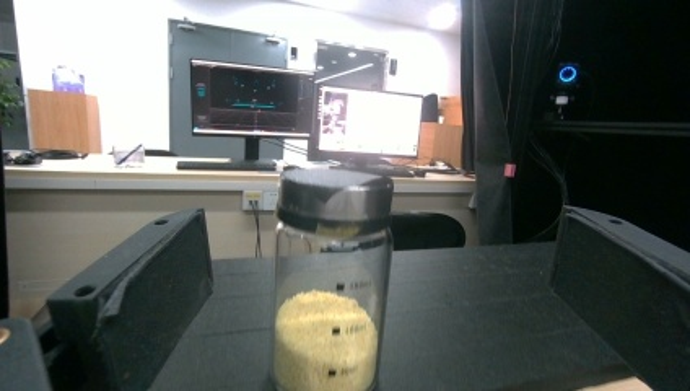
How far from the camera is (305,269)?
15.3 cm

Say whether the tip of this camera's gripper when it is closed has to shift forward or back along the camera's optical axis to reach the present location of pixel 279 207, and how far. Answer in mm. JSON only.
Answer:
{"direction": "forward", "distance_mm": 47}

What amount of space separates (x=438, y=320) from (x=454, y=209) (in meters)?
1.68

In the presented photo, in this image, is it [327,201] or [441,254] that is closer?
[327,201]

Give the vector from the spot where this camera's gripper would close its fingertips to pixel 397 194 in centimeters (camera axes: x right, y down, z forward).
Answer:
(24.4, -1.2, 161.4)

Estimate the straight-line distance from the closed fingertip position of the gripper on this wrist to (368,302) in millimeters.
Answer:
63

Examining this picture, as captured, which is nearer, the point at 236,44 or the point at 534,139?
the point at 534,139

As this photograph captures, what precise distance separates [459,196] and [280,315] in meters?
1.79

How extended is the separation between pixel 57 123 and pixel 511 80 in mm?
4156

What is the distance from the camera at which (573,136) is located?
1.42 m

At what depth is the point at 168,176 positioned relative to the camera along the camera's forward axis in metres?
1.37

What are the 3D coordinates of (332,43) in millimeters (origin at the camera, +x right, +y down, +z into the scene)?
(-166, -1931, 4464)

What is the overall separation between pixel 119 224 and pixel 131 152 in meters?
0.30

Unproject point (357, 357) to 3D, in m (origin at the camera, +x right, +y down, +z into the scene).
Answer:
(0.005, 0.076, 0.166)

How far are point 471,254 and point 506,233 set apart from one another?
4.126ft

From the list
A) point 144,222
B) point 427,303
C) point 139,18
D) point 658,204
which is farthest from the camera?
point 139,18

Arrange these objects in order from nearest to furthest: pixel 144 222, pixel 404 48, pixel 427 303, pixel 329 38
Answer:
1. pixel 427 303
2. pixel 144 222
3. pixel 329 38
4. pixel 404 48

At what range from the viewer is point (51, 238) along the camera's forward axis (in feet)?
4.27

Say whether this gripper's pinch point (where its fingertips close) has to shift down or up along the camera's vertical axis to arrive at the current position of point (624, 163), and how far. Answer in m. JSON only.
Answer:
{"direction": "up", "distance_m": 0.124}

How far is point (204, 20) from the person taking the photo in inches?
155.67

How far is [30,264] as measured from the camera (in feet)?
4.27

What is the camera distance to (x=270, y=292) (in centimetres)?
27.3

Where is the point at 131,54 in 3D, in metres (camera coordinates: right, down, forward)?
(-2.340, -1.535, 3.812)

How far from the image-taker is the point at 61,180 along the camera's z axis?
4.131 feet

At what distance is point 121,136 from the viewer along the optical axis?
3.96 meters

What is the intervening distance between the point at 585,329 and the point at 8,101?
4762mm
